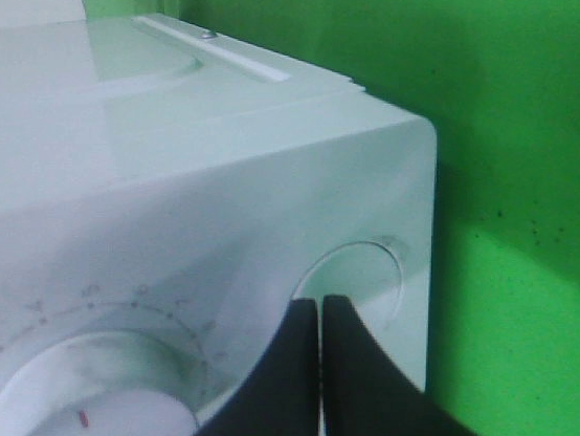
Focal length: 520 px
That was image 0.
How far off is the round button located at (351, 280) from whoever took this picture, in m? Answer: 0.132 m.
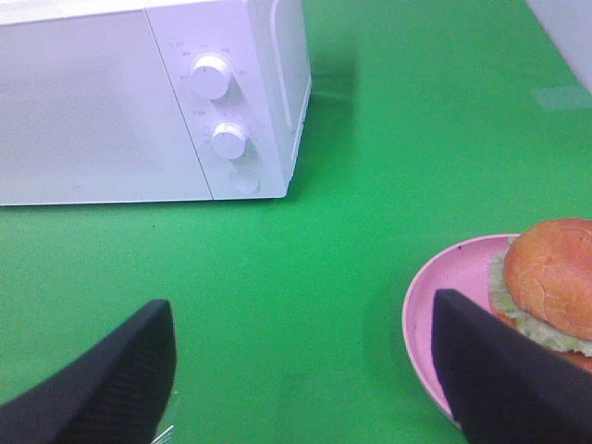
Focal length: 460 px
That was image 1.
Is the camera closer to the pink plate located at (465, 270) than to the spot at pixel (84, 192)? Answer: Yep.
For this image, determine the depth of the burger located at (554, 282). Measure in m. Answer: 0.317 m.
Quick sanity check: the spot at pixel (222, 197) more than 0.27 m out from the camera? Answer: Yep.
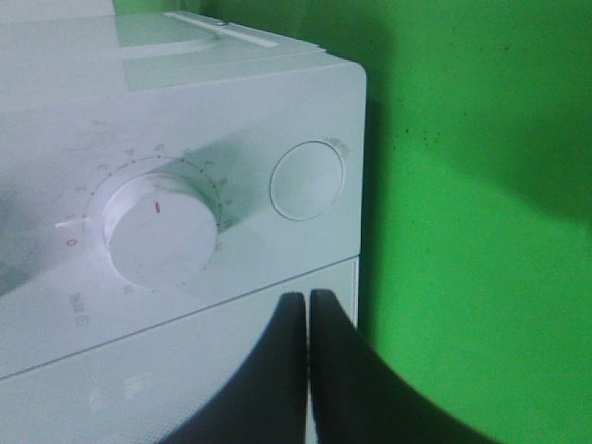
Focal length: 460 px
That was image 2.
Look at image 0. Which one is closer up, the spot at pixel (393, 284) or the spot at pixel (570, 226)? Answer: The spot at pixel (570, 226).
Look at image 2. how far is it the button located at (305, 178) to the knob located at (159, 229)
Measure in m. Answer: 0.064 m.
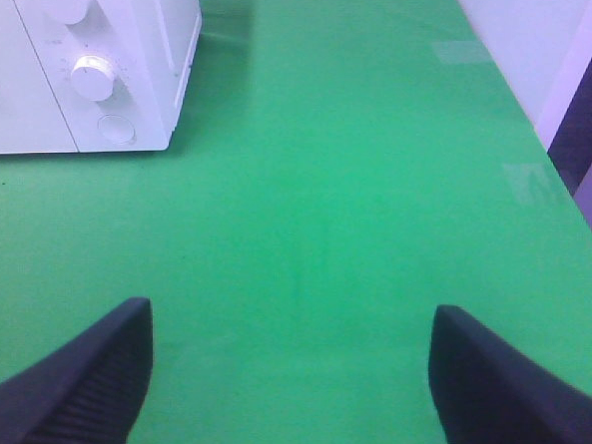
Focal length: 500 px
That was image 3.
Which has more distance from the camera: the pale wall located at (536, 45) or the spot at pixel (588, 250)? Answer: The pale wall located at (536, 45).
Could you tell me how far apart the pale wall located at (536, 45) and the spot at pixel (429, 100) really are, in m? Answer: 0.120 m.
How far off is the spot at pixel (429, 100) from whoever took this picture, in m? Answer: 0.572 m.
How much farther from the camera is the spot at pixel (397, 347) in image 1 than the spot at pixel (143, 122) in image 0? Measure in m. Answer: 0.275 m.
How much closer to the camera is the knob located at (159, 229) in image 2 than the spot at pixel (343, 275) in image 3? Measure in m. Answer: 0.269 m.
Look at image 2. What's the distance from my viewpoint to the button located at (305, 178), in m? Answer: 0.191 m.
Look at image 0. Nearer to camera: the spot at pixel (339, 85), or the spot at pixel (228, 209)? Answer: The spot at pixel (228, 209).
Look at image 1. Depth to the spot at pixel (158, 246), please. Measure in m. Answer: 0.527 m.
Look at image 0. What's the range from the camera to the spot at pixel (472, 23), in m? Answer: 0.128 m.
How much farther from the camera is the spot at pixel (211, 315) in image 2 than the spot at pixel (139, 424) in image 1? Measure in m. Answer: 0.096 m.
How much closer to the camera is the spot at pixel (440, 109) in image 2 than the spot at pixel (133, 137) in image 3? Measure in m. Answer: 0.323 m.
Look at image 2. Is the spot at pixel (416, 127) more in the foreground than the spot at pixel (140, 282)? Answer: Nope.
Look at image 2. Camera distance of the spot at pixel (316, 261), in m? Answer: 0.212 m.
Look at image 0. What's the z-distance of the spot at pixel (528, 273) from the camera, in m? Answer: 0.131 m.
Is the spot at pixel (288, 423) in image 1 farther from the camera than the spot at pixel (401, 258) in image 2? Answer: Yep.
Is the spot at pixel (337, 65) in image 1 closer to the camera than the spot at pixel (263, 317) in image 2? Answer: Nope.
